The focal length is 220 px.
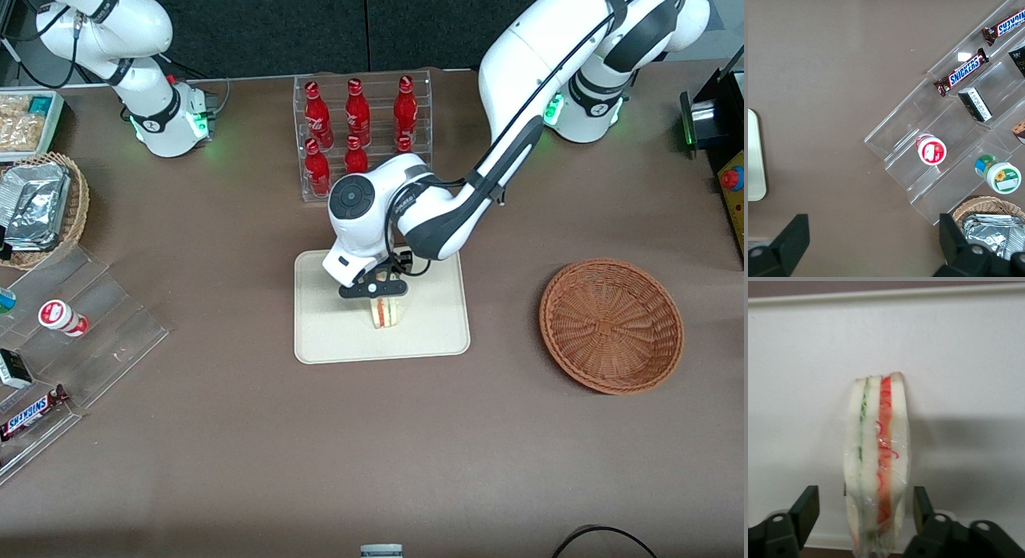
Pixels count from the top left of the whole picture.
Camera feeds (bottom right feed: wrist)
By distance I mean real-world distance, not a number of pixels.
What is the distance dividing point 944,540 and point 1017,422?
16.6 centimetres

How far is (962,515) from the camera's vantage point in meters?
0.240

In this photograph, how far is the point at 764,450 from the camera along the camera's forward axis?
24.8cm

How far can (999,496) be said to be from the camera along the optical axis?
9.12 inches

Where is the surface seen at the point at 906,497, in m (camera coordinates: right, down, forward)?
(0.022, 0.085, 0.242)

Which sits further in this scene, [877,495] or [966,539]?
[877,495]

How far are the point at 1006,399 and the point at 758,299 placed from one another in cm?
25.9

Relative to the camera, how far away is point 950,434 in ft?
0.736

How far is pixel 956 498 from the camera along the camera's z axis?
23.6 centimetres

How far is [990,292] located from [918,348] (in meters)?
0.076

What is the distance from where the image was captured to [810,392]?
23.0 centimetres

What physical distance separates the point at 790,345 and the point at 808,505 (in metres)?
0.162

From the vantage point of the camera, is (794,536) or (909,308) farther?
(909,308)

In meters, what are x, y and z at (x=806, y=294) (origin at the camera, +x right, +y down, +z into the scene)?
(-0.077, -0.120, 0.214)

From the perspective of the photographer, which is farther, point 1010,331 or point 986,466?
point 986,466

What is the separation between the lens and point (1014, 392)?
211 mm

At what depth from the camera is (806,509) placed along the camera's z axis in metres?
0.130
